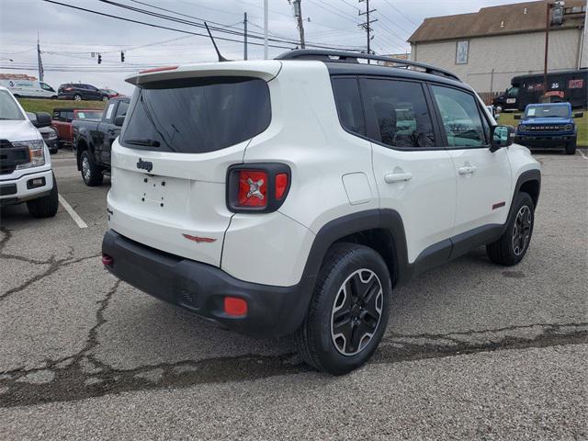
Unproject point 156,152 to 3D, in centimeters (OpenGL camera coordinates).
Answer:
(-81, 40, -282)

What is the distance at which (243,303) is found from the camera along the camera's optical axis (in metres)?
2.44

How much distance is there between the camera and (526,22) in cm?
4416

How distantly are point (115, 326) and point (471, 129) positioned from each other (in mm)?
3340

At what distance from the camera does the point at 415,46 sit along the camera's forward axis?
1970 inches

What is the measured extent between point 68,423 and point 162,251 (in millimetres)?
1008

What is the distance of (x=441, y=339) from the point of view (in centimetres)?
339

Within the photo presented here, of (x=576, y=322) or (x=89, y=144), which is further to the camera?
(x=89, y=144)

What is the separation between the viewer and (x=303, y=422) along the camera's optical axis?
2.48 m

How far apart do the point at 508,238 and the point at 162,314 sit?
11.1 feet

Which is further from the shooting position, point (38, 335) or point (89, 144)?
point (89, 144)

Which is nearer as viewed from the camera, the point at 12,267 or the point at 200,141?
the point at 200,141

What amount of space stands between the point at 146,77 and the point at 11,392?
6.64 ft

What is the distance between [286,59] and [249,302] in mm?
1455

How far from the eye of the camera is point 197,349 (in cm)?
322

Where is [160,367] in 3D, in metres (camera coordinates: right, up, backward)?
(-0.84, -0.92, -3.00)

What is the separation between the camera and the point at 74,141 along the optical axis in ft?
34.7

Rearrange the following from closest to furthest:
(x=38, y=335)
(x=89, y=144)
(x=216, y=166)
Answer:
(x=216, y=166)
(x=38, y=335)
(x=89, y=144)

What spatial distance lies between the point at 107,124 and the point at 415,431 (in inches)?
337

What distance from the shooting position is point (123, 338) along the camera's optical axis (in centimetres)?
338

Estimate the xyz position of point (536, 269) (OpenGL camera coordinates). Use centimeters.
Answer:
(247, -50, -488)

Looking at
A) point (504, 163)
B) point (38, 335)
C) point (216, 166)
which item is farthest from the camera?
point (504, 163)

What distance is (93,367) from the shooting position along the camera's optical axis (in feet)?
9.85
